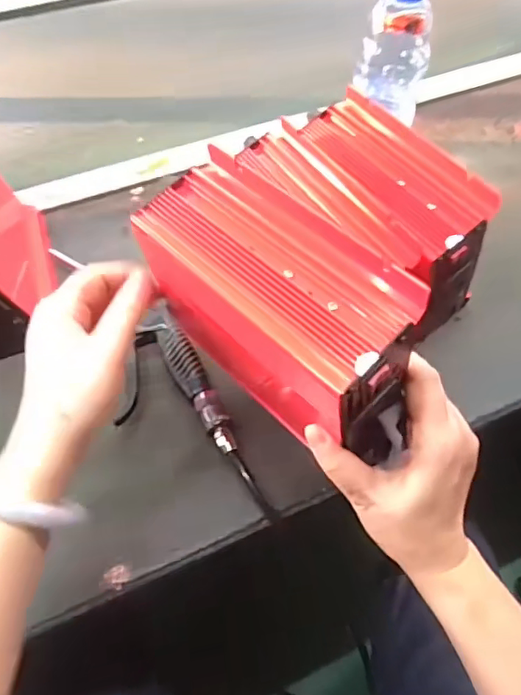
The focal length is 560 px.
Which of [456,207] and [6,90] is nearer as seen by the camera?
[456,207]

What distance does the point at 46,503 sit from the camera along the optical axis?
12.93 inches

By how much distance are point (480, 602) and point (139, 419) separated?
28.8 cm

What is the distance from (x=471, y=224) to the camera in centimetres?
39.7

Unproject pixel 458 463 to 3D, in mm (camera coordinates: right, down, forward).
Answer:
(115, 67, 323)

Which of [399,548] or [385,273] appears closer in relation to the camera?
[385,273]

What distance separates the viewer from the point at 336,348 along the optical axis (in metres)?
0.273

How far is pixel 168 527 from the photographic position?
17.30 inches

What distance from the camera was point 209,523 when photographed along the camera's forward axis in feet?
1.456

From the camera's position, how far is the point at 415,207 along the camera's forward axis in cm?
41.6

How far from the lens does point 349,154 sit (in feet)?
1.439

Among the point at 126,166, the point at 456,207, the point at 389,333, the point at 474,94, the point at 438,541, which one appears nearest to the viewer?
the point at 389,333

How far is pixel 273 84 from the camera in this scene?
0.759 meters

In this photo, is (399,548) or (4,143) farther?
(4,143)

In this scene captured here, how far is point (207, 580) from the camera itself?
1106mm

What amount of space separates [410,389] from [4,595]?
252 millimetres

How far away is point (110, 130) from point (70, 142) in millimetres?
57

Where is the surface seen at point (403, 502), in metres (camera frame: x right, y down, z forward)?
(0.082, 0.088, 0.319)

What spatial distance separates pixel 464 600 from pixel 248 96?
0.657 metres

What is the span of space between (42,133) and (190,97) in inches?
8.34

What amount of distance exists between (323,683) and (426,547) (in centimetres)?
83.0

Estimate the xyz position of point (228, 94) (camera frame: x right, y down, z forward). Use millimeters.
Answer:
(-44, -351, 761)

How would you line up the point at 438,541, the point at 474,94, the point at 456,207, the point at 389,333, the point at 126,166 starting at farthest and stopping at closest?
the point at 474,94
the point at 126,166
the point at 456,207
the point at 438,541
the point at 389,333
